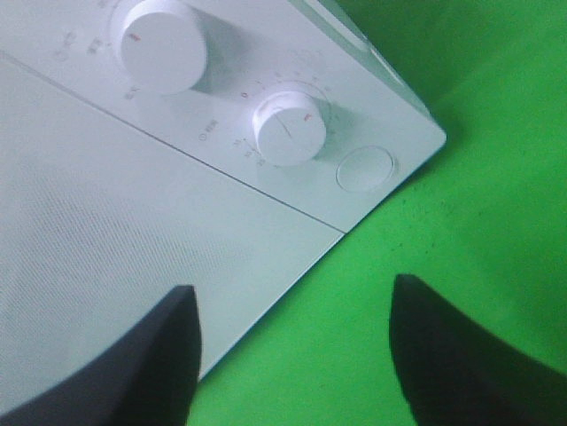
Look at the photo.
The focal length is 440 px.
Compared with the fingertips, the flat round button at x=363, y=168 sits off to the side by 5.0 cm right.
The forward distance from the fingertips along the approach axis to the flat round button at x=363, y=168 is 14.8 cm.
